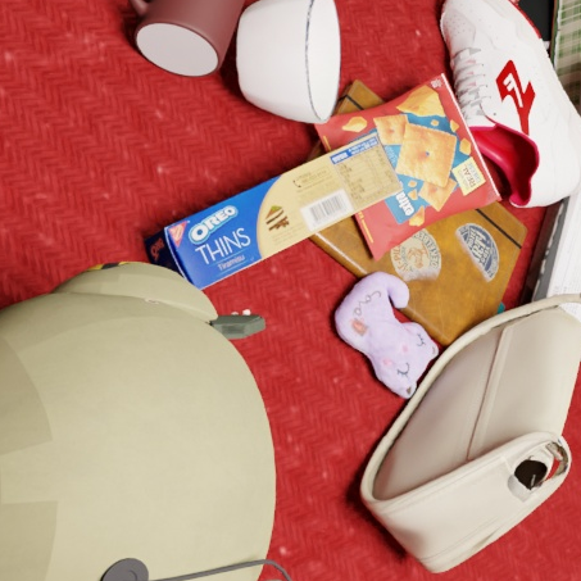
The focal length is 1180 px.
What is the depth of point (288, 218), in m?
0.91
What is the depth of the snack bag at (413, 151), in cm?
105.1
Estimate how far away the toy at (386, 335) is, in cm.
100.3
